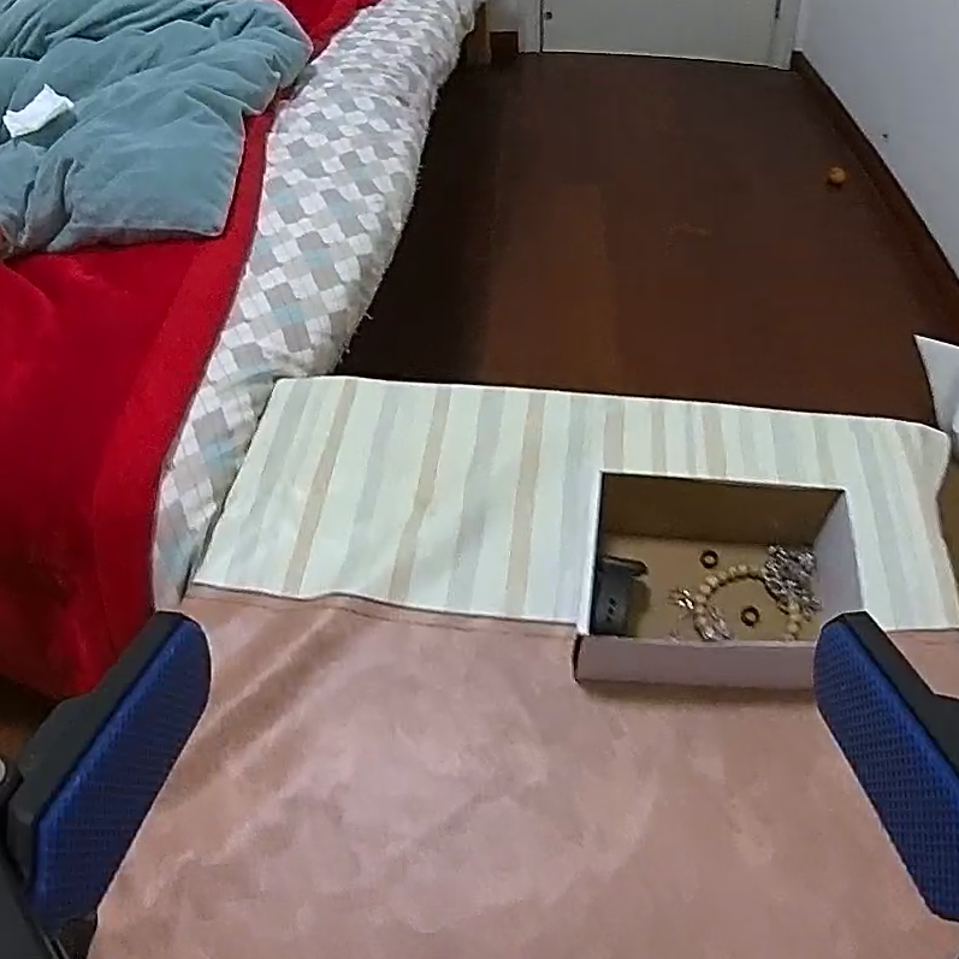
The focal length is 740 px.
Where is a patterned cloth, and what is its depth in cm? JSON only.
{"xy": [344, 147], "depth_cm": 88.0}
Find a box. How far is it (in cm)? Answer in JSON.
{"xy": [658, 521], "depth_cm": 51.2}
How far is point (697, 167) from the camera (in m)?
1.759
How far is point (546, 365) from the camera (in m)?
1.283
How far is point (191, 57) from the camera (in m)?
0.829
